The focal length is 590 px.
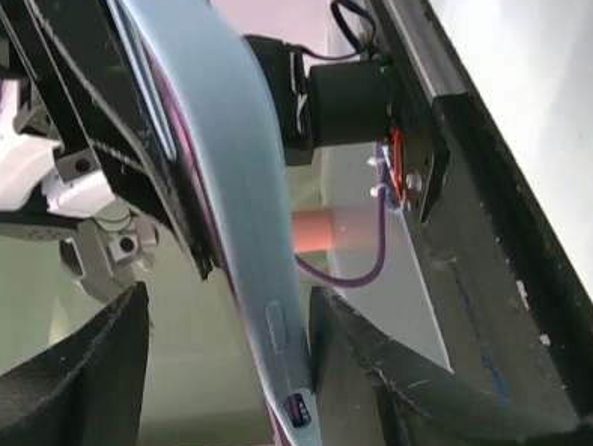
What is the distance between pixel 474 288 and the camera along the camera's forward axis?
0.342 metres

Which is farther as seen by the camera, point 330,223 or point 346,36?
point 330,223

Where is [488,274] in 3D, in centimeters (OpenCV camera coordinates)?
(10.1, 2.8, 32.4)

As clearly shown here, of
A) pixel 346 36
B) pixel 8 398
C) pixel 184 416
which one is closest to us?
pixel 8 398

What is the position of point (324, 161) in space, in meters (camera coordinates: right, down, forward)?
(0.042, -0.096, 0.946)

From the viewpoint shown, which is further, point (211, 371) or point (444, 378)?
point (211, 371)

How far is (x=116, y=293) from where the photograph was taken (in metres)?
0.919

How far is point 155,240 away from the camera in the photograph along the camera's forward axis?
3.190ft

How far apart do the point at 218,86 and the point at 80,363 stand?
49 mm

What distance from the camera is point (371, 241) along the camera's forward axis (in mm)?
629

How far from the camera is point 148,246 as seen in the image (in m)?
0.979

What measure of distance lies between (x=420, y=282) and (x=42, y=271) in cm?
114.3

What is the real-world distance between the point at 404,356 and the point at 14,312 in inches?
60.60

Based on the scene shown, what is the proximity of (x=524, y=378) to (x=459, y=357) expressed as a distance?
85 millimetres

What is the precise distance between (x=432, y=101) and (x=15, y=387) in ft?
1.127

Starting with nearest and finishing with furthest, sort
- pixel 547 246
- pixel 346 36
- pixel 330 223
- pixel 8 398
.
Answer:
pixel 8 398 < pixel 547 246 < pixel 346 36 < pixel 330 223

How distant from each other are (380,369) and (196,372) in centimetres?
171.7

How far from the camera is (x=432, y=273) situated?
1.359 feet

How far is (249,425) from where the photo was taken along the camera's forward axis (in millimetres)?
2042

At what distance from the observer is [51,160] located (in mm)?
435

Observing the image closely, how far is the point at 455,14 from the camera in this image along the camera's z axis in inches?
13.42

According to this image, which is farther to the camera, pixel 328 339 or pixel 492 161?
pixel 492 161

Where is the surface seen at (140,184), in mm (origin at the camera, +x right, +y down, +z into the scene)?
(-58, -14, 216)
